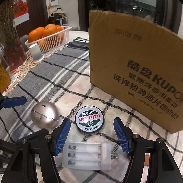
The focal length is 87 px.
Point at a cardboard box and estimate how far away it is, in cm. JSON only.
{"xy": [139, 67], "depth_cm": 9.2}
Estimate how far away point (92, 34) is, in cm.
9.8
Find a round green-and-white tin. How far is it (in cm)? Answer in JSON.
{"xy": [90, 120], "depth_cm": 13.4}
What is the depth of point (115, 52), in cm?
9.9
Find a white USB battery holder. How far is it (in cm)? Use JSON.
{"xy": [88, 157], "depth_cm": 11.2}
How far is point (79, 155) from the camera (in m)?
0.113
